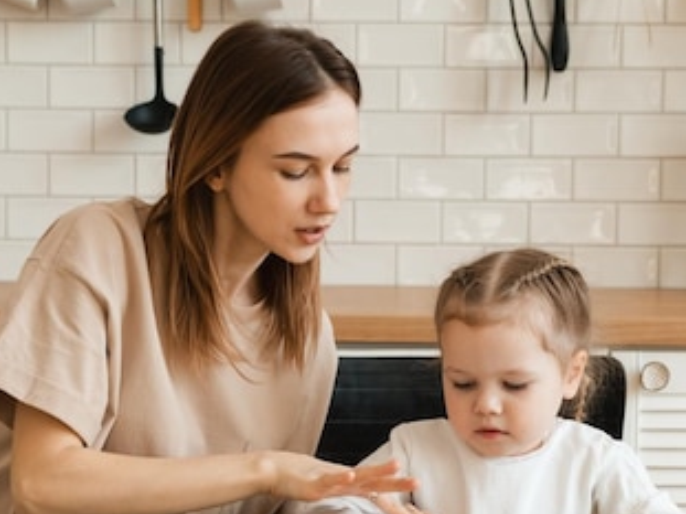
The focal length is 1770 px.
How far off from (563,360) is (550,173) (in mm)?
1804

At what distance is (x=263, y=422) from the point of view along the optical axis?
2.23 metres

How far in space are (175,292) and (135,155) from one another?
175 centimetres

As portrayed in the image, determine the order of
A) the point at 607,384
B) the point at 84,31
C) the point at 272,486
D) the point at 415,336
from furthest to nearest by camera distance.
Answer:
the point at 84,31, the point at 415,336, the point at 607,384, the point at 272,486

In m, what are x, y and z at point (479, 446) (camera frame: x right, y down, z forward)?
(0.16, 0.22, 2.05)

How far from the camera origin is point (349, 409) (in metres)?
2.35

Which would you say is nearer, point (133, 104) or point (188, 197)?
point (188, 197)

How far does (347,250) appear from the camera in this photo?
386 centimetres

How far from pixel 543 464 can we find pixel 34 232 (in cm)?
202

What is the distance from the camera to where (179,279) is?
2.15m

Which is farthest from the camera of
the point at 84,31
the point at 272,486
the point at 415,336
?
the point at 84,31

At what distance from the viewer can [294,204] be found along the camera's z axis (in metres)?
2.08

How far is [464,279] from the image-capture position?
213cm

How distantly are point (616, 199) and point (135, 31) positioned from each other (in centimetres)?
111

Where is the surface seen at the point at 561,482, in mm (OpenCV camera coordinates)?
(255, 262, 2062)

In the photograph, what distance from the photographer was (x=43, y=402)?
2.00 metres

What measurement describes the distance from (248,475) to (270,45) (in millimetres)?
515

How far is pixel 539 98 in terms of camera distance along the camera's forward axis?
387 cm

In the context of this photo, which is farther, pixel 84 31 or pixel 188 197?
pixel 84 31

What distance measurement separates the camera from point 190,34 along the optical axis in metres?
3.84

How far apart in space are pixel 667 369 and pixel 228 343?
4.15 feet

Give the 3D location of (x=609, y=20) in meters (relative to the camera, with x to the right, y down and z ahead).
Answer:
(0.58, -0.51, 3.87)

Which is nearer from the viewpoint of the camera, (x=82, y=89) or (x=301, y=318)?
(x=301, y=318)
